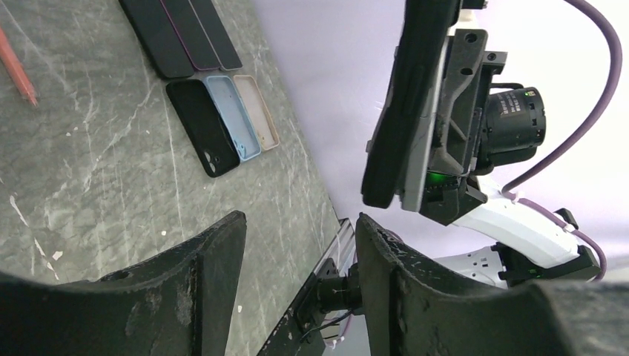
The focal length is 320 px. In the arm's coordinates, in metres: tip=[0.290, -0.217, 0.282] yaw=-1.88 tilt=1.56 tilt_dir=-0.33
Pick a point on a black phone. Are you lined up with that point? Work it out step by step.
Black phone: at (188, 96)
Spot straight below the gripper: (300, 217)
Gap right in the picture: about 0.047 m, ignoring height (the point only appears left of the landing spot because of the viewpoint)
Gap up in the picture: about 0.314 m
Picture right, in the arm's axes = (cos(yaw), sin(yaw)) = (cos(-1.88), sin(-1.88)) = (-0.304, -0.953)
Picture up, in the arm's axes = (-sin(yaw), cos(yaw)) = (0.953, -0.304)
Move = gap right * picture right + gap up * picture up = 0.047 * (-0.304, -0.953) + 0.314 * (0.953, -0.304) = (0.285, -0.140) m
Target = tip + move = (0.290, -0.217) + (0.285, -0.140) = (0.575, -0.357) m
Distance to move = sqrt(0.285^2 + (-0.140)^2) = 0.318 m
Lined up (within 0.02 m)? 0.318 >= 0.02, so no
